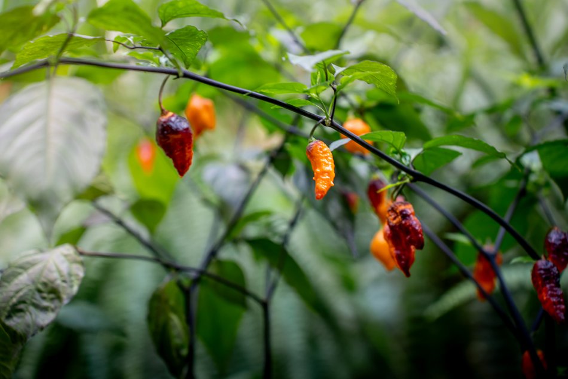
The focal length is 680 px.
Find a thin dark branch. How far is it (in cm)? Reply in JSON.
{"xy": [177, 269], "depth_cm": 58.2}
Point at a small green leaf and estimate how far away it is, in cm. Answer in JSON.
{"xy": [51, 47], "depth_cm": 42.3}
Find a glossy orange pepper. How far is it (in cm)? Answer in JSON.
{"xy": [321, 167], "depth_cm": 43.1}
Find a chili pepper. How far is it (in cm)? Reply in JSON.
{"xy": [403, 234], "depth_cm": 46.6}
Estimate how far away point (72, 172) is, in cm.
39.0
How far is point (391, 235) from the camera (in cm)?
47.3
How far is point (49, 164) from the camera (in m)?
0.388
